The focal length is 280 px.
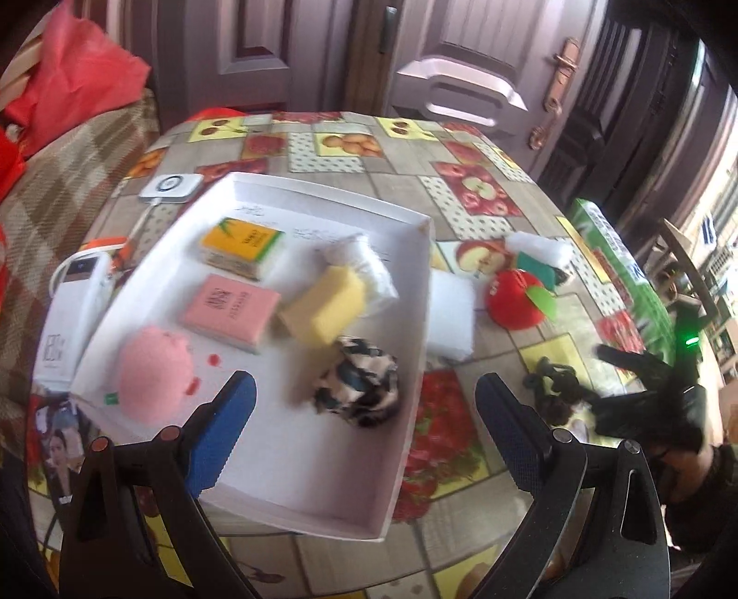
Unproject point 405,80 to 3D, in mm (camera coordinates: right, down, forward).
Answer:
(126, -692, 685)

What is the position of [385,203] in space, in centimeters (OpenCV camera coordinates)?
(2.3, -10.8, 30.2)

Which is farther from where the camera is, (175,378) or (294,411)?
(294,411)

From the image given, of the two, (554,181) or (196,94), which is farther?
(554,181)

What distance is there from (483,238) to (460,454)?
28.6 centimetres

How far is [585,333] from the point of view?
0.298 m

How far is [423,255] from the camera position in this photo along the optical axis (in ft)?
0.907

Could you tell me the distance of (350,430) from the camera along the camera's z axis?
0.195 m

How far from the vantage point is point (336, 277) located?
216 mm

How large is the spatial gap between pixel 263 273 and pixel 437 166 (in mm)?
389

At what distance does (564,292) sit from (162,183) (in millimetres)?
607

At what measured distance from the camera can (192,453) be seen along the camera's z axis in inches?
2.36

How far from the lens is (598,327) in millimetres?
308

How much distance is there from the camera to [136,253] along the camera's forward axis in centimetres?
25.8

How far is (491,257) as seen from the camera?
1.136 feet

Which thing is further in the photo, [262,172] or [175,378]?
[262,172]

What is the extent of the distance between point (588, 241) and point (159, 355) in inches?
34.34
